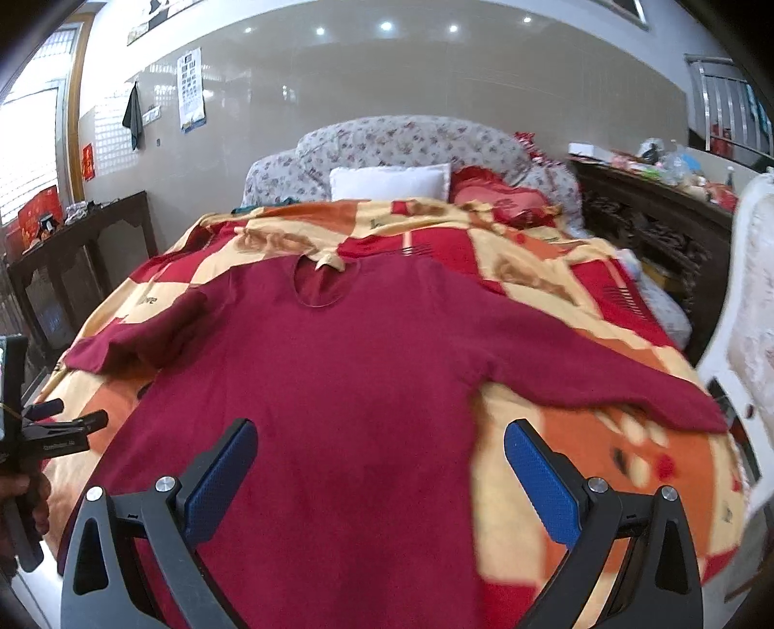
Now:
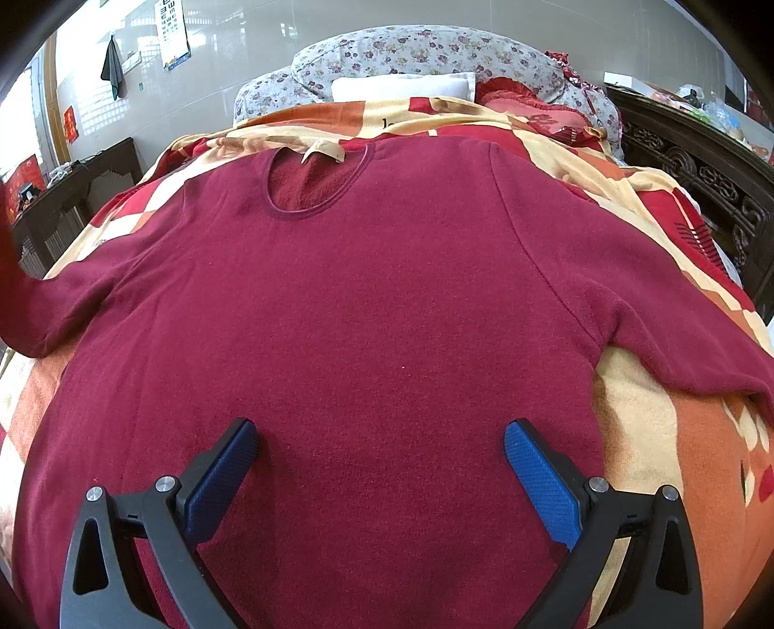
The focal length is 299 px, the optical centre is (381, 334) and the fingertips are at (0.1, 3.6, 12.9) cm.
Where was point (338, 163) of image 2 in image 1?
[341, 272]
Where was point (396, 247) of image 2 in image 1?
[374, 331]
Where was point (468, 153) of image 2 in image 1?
[421, 271]
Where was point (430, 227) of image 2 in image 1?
[394, 319]
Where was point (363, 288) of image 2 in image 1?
[353, 356]
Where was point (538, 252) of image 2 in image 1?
[451, 332]
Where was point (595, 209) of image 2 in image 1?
[500, 301]
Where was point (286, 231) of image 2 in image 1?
[309, 318]
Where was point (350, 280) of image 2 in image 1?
[346, 351]
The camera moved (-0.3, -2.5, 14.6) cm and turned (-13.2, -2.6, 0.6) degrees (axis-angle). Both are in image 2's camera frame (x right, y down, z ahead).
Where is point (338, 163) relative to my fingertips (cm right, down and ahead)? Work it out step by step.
In image 1: (341, 272)
Lens distortion: too large to triangulate
Estimated depth ≈ 23.2 cm
Right of the camera ≈ -3.8 cm
Down from the camera ≈ -15.1 cm
From the fingertips = (right, down, depth) − fingertips = (-3.8, -15.1, 23.2) − (0.1, 3.6, 12.9) = (-3.9, -18.7, 10.3) cm
If I closed now, would that point be between the fingertips? no
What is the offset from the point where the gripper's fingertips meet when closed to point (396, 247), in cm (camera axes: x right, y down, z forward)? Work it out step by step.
In image 1: (374, 331)
Lens distortion: too large to triangulate
Estimated depth ≈ 16.6 cm
Right of the camera = (x − centre x) × depth ÷ focal length = (396 − 381) × 16.6 ÷ 299 = 0.8 cm
Down from the camera = (y − centre y) × depth ÷ focal length = (247 − 334) × 16.6 ÷ 299 = -4.8 cm
From the fingertips = (right, down, depth) − fingertips = (0.8, -4.8, 16.6) − (0.1, 3.6, 12.9) = (0.7, -8.4, 3.7) cm
If I closed now, would that point be between the fingertips? no
